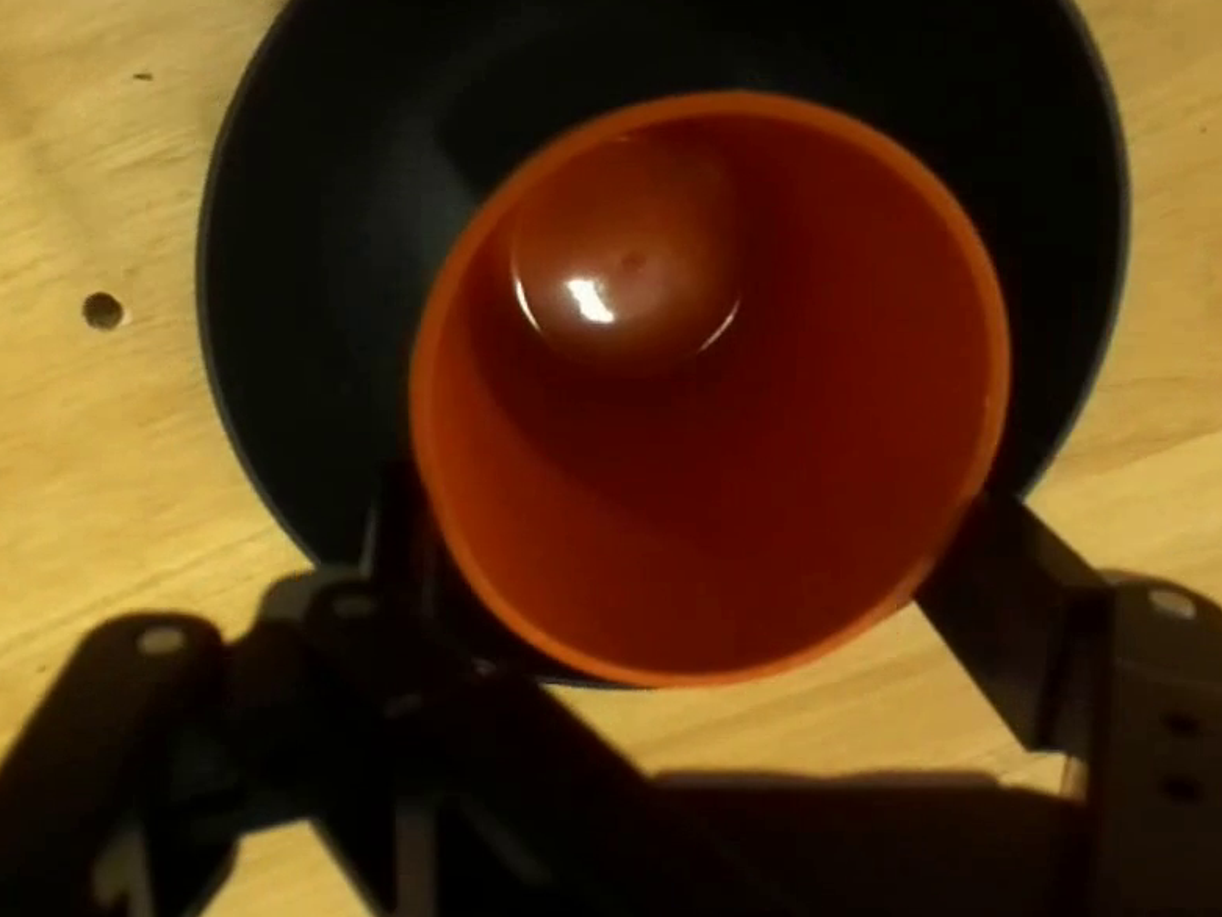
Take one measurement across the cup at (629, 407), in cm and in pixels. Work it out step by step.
True size ≈ 7.6 cm
Edges: (417, 461), (1004, 314)
Size in the image = sqrt((1004 - 417)^2 + (461 - 314)^2) = 605 px
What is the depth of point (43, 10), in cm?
24.8
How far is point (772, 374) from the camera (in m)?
0.204
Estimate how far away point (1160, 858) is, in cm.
7.7
